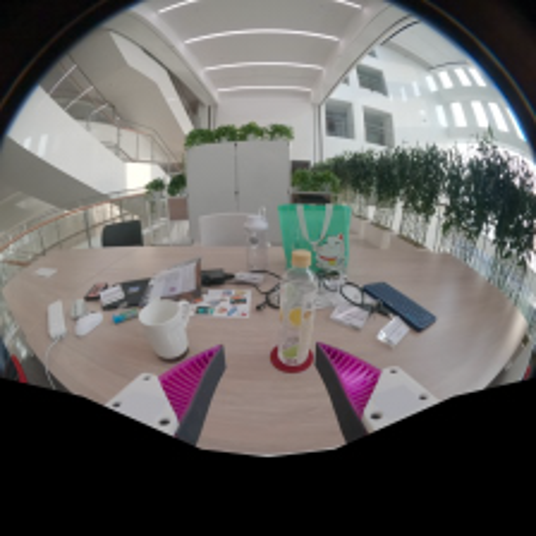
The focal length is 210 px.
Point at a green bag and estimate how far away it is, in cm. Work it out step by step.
Position in the image: (319, 230)
Opposite edges: (284, 234), (348, 238)
Size in the image = sqrt((348 - 284)^2 + (238 - 234)^2) = 64 px
Real size ≈ 23.5 cm
Distance = focal length * real size / size in the image = 210 * 23.5 / 64 = 77.1 cm
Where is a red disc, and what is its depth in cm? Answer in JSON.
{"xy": [273, 357], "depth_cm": 40.1}
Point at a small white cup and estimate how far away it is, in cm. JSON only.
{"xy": [171, 324], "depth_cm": 34.3}
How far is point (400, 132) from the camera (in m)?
4.231
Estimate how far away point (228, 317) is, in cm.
53.4
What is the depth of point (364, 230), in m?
3.777
